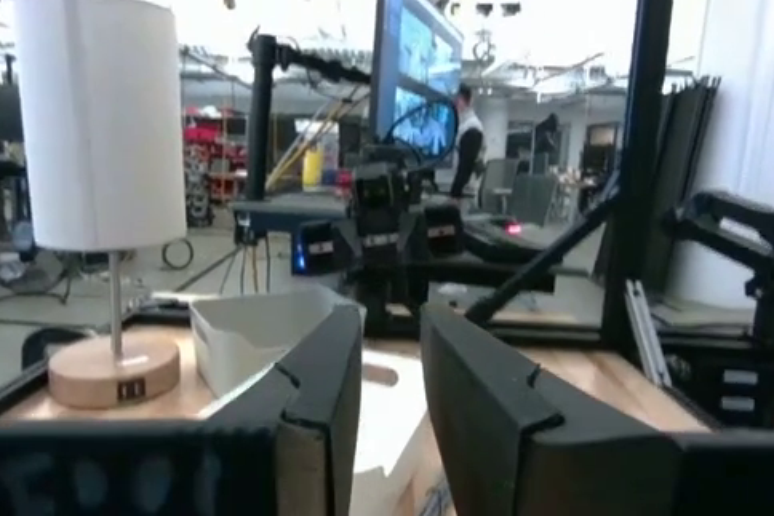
<question>lateral/vertical alignment correction for the white bin located at 227,339
Give it in centimetres. Round it. Number only. Use signs: + is left and down.</question>
<answer>[12, 21]</answer>
